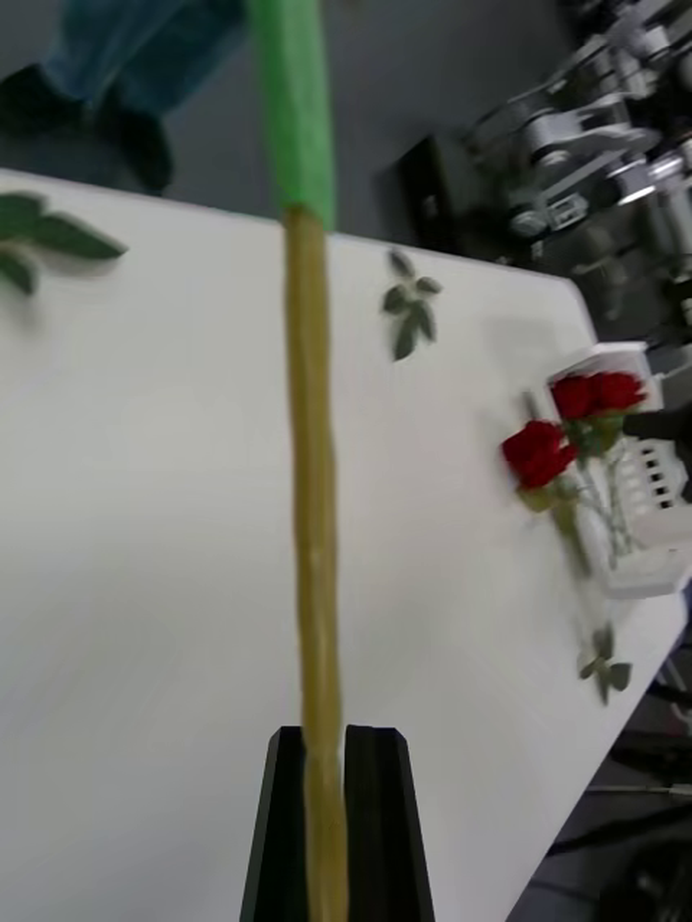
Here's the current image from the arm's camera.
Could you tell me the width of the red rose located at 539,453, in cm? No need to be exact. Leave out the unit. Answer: 8
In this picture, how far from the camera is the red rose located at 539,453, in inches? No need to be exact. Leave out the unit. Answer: 29
